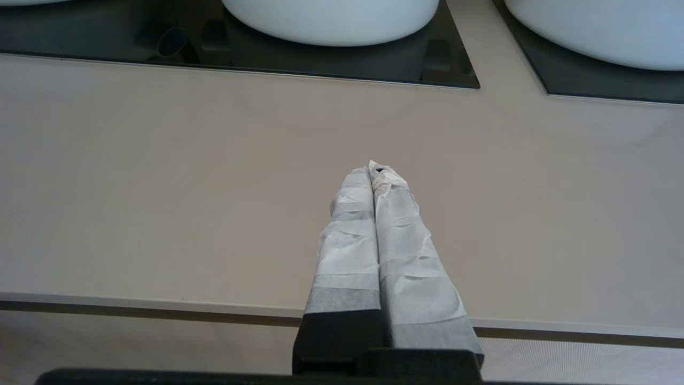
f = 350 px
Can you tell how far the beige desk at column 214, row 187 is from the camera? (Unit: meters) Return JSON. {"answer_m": 0.290}
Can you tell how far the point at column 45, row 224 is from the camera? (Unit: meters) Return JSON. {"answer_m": 0.261}
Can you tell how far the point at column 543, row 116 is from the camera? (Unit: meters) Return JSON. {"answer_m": 0.366}
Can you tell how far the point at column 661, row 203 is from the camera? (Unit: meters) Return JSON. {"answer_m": 0.301}
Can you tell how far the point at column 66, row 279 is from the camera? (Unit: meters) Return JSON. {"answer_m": 0.236}
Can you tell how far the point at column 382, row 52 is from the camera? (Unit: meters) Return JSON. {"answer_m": 0.420}
